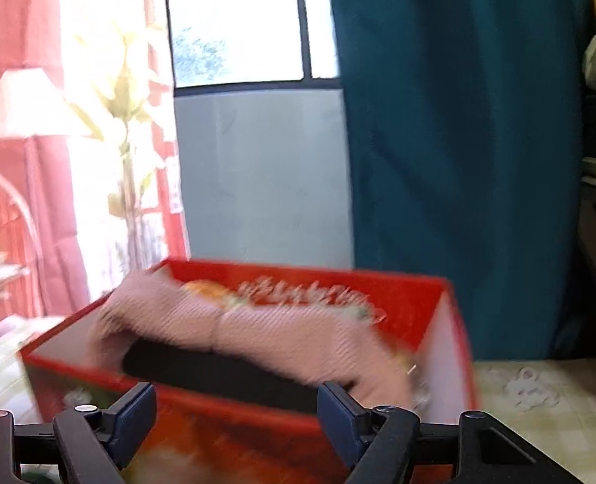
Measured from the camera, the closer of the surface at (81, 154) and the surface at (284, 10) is the surface at (81, 154).
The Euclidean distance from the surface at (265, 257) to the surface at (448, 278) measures 1.68m.
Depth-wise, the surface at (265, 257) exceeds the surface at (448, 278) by 1.64m.
